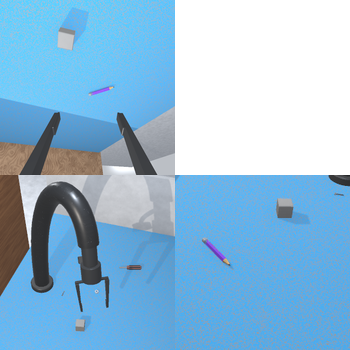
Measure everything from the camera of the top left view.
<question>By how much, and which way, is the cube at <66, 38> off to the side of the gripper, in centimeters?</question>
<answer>left by 4.4</answer>
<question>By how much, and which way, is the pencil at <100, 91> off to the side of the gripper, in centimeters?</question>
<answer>right by 3.9</answer>
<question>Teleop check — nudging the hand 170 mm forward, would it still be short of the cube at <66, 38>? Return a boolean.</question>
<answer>False</answer>
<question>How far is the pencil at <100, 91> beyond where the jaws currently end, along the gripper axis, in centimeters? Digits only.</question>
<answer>19.2</answer>
